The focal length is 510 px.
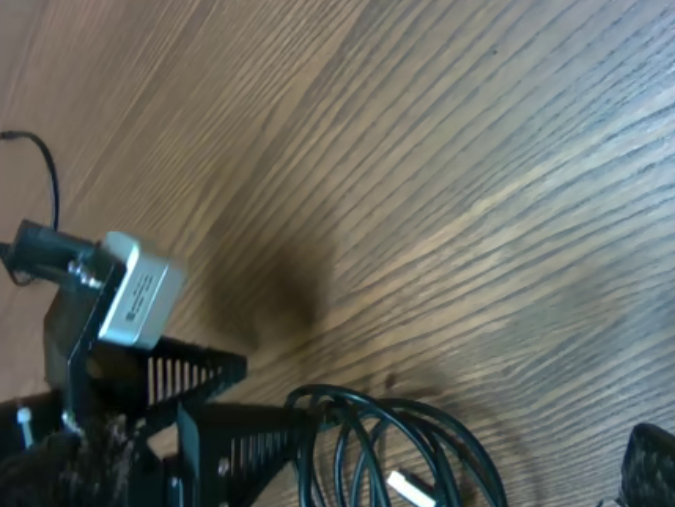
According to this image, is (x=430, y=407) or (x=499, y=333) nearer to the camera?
(x=499, y=333)

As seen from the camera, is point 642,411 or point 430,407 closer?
point 642,411

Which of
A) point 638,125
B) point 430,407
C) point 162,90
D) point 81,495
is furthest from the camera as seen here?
point 162,90

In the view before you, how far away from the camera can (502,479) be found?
0.790ft

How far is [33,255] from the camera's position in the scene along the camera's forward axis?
0.725 feet

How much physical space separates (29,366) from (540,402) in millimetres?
537

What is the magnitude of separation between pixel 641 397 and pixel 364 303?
142mm

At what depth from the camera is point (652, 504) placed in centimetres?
8.3

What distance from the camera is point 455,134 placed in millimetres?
241

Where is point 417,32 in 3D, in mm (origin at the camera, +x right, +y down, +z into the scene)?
(40, -109, 249)

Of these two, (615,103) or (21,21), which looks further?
(21,21)

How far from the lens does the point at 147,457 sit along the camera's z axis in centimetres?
20.0

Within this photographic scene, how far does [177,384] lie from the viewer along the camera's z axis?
0.955ft

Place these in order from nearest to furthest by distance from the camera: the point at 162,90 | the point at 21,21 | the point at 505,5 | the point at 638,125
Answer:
the point at 638,125, the point at 505,5, the point at 162,90, the point at 21,21

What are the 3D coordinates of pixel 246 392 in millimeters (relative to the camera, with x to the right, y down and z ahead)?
(-61, 95, 351)

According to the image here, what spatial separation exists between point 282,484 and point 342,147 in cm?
22.0

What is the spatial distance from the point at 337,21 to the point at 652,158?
0.17m

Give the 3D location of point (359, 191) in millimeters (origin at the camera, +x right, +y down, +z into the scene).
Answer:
(13, -34, 279)

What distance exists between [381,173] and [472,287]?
0.08 metres

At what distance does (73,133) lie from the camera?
18.14 inches

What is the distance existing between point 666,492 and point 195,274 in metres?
0.33

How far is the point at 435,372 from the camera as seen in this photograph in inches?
10.19

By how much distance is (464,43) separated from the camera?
0.23 meters
